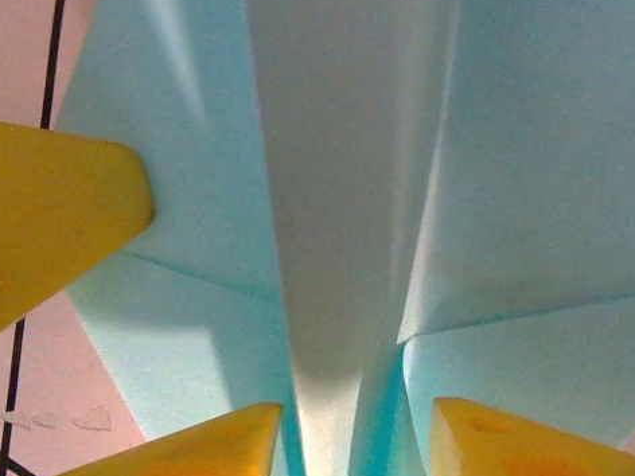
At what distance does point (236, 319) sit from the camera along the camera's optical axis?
12.4cm

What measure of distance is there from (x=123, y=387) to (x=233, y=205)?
0.062m

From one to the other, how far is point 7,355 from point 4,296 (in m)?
0.108

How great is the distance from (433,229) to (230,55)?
0.197ft

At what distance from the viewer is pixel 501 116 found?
0.311 feet

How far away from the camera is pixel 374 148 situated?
0.105 m

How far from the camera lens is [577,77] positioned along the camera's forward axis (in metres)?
0.089

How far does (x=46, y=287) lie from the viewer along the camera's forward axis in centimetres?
8.3

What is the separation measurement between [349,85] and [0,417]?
5.97 inches

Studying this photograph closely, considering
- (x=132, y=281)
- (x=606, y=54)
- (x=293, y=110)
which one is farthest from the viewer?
(x=132, y=281)

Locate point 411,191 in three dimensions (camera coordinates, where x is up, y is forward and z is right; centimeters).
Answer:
(0.9, 10.2, 1.8)

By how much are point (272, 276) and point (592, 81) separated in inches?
2.89

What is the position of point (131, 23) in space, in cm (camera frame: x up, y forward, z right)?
(5.4, 13.5, -4.7)

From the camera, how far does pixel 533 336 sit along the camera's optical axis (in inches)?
3.74

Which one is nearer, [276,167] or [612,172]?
[612,172]

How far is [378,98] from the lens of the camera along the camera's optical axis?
0.340 feet

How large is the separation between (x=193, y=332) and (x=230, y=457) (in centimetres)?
6.2

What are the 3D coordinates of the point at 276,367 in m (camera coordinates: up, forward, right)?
(-0.029, 0.120, -0.009)

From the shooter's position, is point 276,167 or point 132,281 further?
point 132,281

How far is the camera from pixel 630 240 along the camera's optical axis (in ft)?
0.284

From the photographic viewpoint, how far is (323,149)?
11.1 cm

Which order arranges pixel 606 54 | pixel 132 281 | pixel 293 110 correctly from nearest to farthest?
pixel 606 54 < pixel 293 110 < pixel 132 281

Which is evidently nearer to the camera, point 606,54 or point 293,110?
point 606,54
